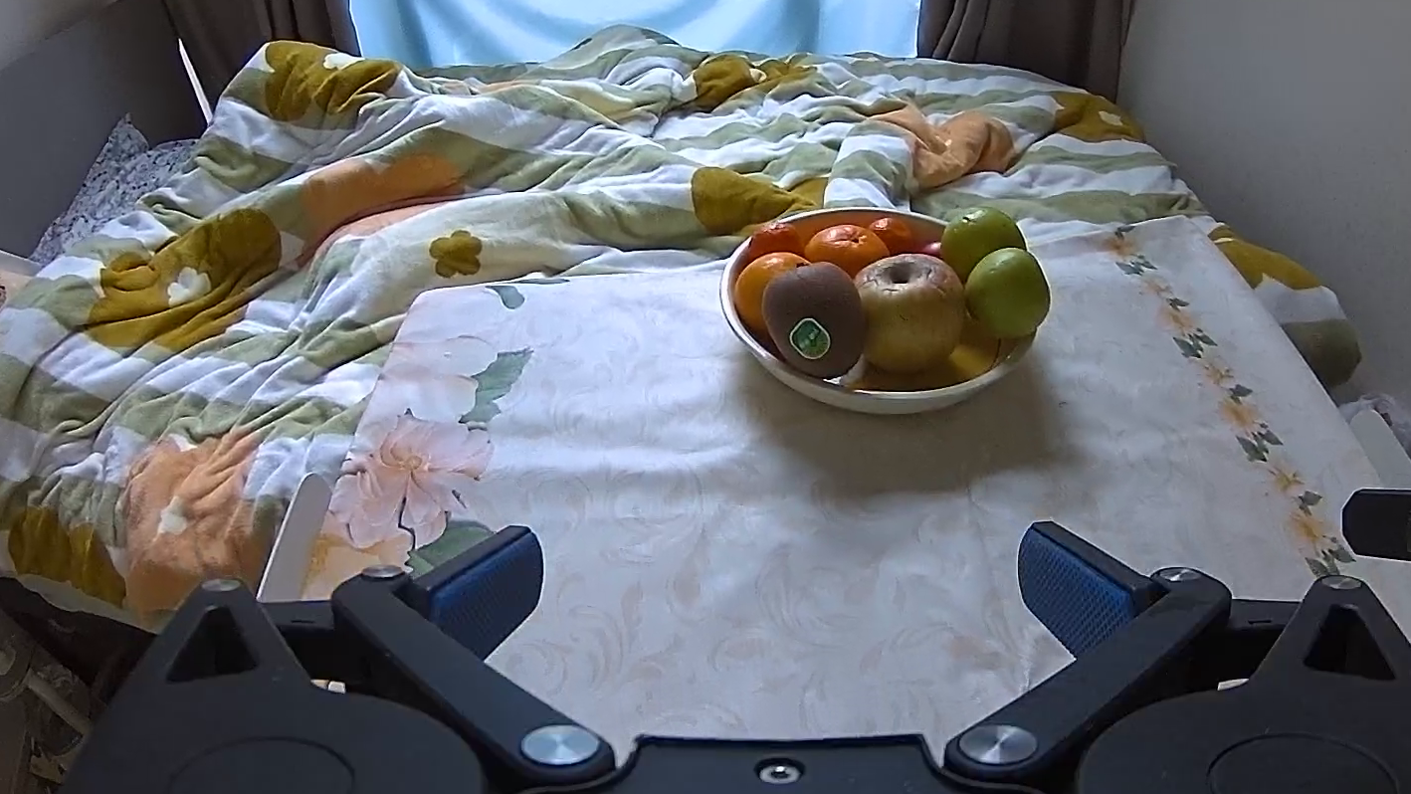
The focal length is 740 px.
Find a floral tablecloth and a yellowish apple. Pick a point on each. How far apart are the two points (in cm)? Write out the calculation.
Floral tablecloth: pixel (740, 512), depth: about 36.5 cm
Yellowish apple: pixel (910, 311), depth: about 39.5 cm
Difference in the image plane: about 13.6 cm
Depth difference = 39.5 - 36.5 = 3.0 cm
Distance = sqrt(difference in the image plane^2 + depth difference^2) = sqrt(13.6^2 + 3.0^2) = 13.9 cm
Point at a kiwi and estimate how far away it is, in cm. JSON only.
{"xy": [814, 319], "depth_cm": 37.5}
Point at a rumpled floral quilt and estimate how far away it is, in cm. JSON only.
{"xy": [380, 225], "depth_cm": 83.5}
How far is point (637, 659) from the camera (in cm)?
30.3
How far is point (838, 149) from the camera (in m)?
1.035
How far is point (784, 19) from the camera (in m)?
1.536
